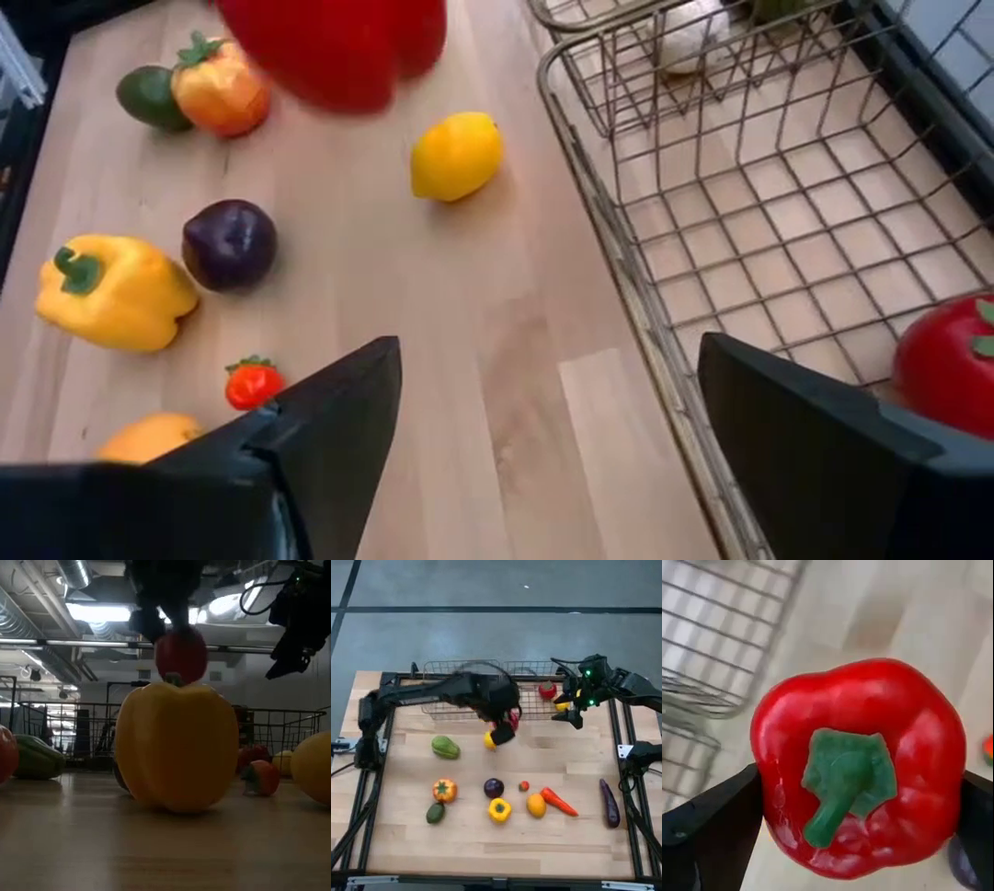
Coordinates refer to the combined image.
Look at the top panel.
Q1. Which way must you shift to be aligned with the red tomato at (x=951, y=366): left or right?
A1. right

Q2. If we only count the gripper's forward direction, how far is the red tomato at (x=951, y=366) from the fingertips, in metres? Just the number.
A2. 0.091

